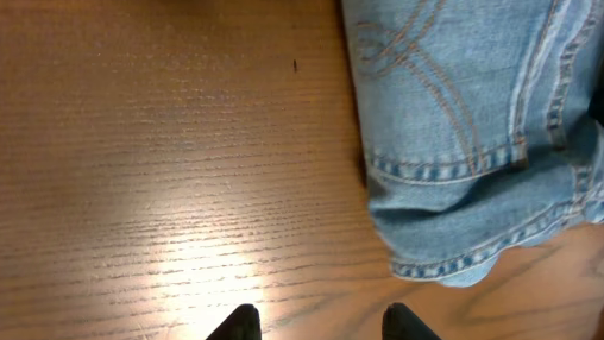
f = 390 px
From the jeans at (x=474, y=92), how far is the spot at (x=209, y=70)? ~5.1 inches
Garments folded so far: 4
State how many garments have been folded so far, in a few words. 4 garments
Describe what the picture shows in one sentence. A piece of blue denim clothing with visible stitching lies on a brown wooden surface, with two dark gripper fingertips at the bottom edge of the view.
Please give distance of the spot at (x=407, y=178) from the spot at (x=174, y=316). ~6.0 inches
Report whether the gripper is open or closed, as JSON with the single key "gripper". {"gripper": "open"}
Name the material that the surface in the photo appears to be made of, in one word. Wood
Tell me the distance from the viewpoint to the spot at (x=174, y=316). ~8.7 inches
